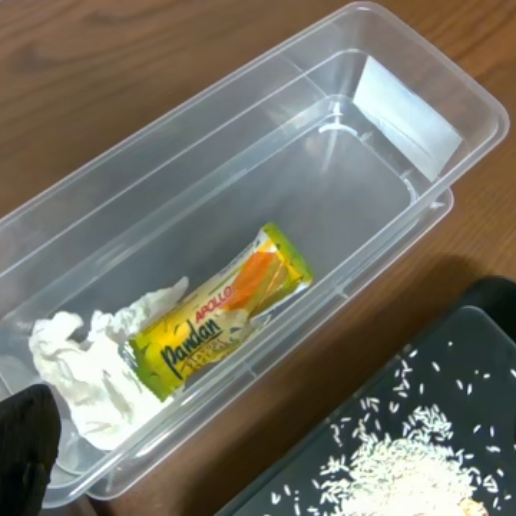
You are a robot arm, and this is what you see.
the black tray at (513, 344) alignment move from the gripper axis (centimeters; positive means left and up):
(-16, -12)
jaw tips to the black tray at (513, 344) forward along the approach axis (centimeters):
20
